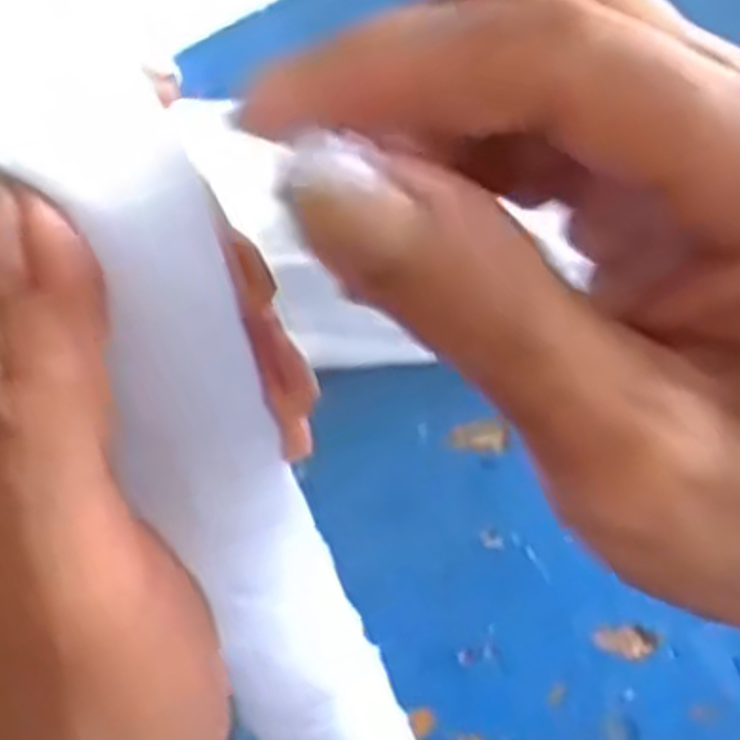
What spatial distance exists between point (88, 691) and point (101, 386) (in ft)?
0.133

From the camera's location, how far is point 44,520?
145 mm

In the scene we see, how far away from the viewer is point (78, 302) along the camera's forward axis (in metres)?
0.145

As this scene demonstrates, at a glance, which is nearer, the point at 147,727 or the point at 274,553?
the point at 147,727

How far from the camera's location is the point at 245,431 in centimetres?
18.6

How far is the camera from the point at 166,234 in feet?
0.501

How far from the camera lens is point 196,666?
162 mm

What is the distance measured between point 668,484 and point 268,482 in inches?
3.03

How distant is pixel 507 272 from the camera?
5.59 inches

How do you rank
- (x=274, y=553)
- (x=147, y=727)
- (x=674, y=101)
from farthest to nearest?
(x=274, y=553) → (x=147, y=727) → (x=674, y=101)

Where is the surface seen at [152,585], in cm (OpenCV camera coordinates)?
(-3.0, 3.0, 15.5)

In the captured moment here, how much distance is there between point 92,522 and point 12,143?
0.050 meters

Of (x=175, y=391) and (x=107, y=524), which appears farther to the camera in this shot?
(x=175, y=391)

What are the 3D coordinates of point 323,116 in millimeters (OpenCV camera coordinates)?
(-6, -32, 144)

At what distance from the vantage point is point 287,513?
0.676ft

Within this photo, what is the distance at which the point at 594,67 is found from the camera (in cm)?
13.8

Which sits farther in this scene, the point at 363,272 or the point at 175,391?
the point at 175,391

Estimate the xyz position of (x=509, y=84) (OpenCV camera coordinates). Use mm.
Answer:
(17, -36, 141)

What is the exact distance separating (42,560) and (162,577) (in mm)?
18

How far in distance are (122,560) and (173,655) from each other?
17 millimetres

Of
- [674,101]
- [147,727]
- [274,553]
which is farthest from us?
[274,553]

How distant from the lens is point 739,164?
136 millimetres
